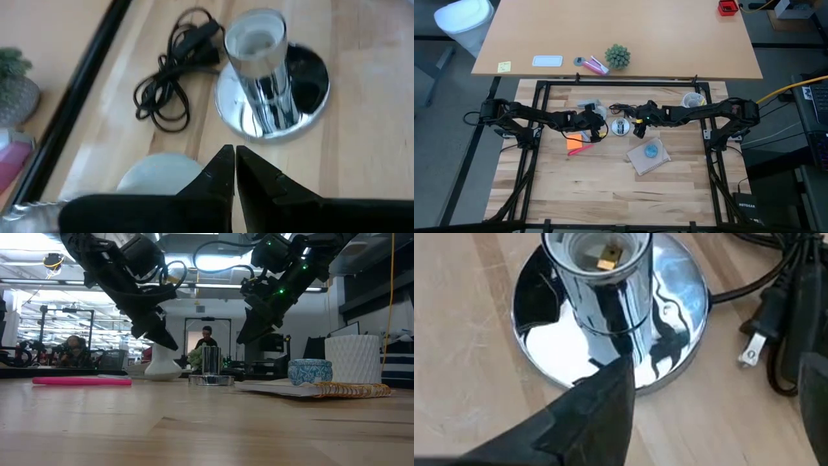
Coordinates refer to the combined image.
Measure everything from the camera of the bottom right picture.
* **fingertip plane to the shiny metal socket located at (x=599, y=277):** 0.03 m
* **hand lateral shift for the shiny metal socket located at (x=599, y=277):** left by 0.04 m
